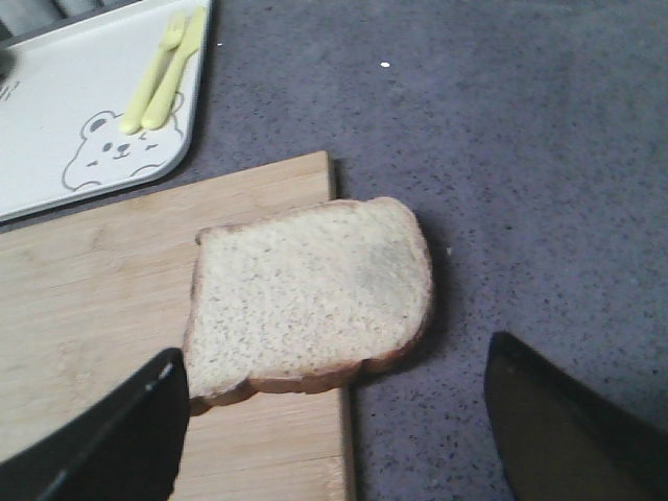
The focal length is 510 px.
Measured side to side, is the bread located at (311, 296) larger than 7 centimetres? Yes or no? yes
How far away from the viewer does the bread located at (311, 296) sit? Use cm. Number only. 27.2
